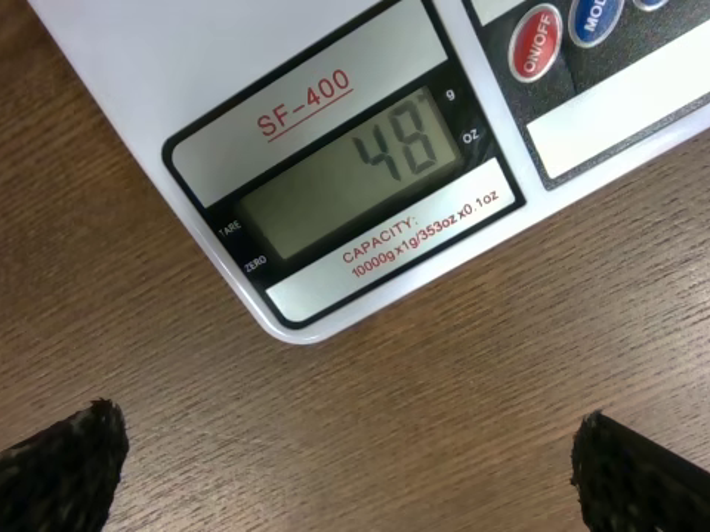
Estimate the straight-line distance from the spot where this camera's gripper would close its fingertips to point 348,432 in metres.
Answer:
0.06

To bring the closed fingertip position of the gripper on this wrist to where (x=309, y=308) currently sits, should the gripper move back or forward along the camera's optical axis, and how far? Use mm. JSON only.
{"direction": "forward", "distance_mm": 28}

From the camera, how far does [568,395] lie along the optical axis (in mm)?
145

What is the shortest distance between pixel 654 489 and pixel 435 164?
0.08 meters

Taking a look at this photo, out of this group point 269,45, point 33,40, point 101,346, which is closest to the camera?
point 269,45

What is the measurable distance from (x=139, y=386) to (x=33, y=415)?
1.45 inches

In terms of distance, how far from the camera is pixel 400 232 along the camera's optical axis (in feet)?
0.39

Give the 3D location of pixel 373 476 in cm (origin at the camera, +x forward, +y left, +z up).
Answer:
(15.3, -0.6, -6.8)

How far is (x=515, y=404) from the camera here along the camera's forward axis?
14.6cm

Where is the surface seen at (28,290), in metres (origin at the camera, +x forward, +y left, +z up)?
(0.141, 0.096, -0.007)

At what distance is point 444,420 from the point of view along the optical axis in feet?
0.48

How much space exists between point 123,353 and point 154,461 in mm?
38

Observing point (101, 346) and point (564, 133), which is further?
point (101, 346)

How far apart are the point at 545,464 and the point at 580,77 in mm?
115

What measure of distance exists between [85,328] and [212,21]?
0.10 metres

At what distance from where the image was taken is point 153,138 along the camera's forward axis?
0.353 feet

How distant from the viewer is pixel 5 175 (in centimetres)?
13.3

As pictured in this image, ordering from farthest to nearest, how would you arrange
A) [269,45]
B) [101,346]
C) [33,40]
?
[101,346] > [33,40] > [269,45]

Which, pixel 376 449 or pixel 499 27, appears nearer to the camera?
pixel 499 27

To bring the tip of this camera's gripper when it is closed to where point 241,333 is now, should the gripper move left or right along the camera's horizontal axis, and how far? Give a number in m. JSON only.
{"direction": "left", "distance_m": 0.033}

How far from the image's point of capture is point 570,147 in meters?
0.11

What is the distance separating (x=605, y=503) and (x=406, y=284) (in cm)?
6.2

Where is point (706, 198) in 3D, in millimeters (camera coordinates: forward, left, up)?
(130, -97, 19)

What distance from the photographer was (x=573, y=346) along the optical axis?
14.1cm

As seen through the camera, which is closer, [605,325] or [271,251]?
[271,251]

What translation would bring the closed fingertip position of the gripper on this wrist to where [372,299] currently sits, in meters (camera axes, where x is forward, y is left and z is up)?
(0.028, -0.004, 0.025)

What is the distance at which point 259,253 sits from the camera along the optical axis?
0.12m
